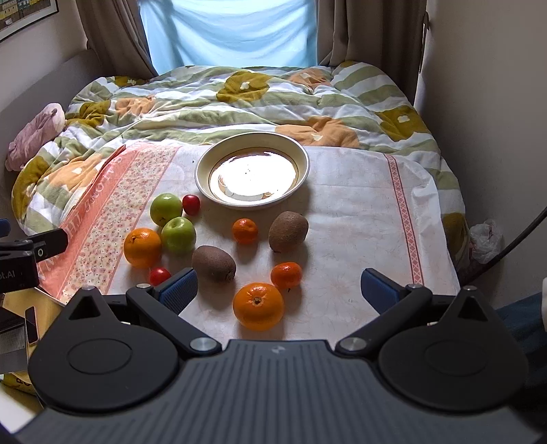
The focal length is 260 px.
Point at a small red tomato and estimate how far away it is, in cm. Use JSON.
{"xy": [190, 201], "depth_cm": 40.6}
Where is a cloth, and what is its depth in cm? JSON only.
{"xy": [378, 33], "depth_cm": 103.4}
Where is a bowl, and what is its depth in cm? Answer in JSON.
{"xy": [249, 170], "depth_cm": 47.3}
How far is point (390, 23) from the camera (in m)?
1.011
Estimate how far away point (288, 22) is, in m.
1.276
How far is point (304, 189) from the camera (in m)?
0.443
